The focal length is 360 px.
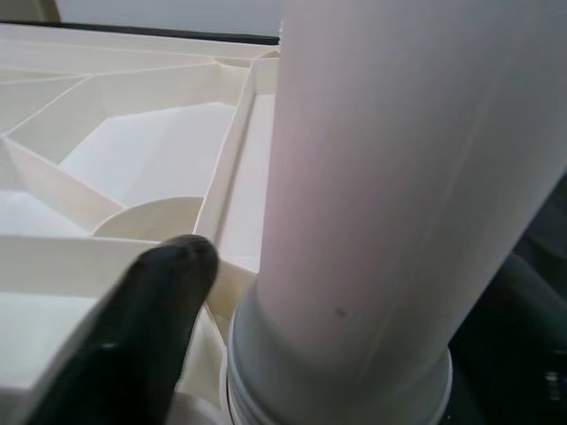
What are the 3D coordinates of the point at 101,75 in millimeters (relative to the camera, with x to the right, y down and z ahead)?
(-153, -111, 303)

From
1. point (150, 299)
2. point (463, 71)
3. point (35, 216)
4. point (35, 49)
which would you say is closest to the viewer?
point (463, 71)

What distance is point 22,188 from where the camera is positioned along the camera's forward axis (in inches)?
8.27

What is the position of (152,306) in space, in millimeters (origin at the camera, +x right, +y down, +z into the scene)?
(-22, 17, 62)

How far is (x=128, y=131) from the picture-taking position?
0.28 metres

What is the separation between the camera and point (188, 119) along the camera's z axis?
1.012ft

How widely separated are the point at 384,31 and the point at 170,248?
0.198 feet

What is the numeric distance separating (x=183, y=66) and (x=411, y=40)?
333 millimetres

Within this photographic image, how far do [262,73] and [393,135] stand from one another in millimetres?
311

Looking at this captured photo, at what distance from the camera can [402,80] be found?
40mm

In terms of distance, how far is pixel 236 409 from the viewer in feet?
0.22

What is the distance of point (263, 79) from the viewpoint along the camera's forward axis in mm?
330

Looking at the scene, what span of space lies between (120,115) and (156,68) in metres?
0.06

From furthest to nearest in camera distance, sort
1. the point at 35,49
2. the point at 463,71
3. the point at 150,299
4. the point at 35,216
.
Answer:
the point at 35,49 → the point at 35,216 → the point at 150,299 → the point at 463,71

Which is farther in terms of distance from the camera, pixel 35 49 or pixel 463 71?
pixel 35 49

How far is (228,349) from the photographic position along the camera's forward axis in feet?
0.24

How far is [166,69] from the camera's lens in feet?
1.07

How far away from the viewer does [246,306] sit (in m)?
0.07

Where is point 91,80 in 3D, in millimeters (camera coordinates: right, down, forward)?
(-156, -104, 292)

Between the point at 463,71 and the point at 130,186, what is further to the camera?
the point at 130,186

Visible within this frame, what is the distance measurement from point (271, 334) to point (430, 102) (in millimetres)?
45

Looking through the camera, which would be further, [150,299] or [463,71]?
[150,299]

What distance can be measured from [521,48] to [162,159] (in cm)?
23.8
